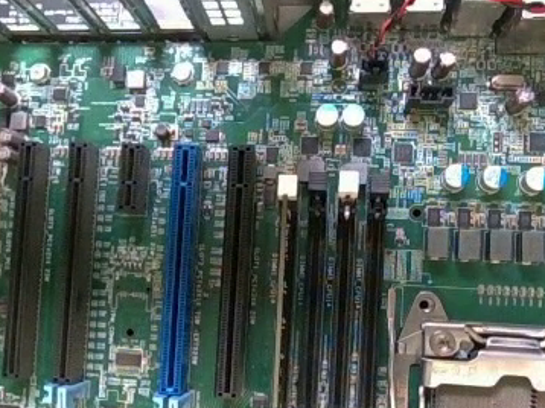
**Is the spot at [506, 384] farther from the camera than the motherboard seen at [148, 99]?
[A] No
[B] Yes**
A

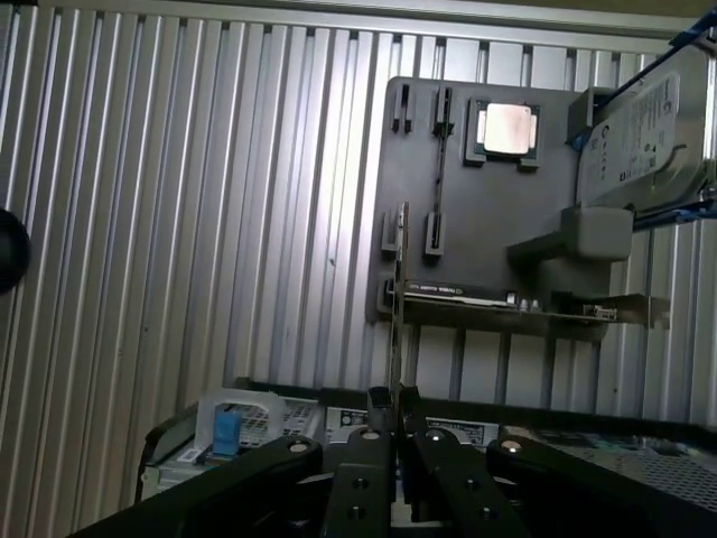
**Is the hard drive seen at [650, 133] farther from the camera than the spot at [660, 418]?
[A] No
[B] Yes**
A

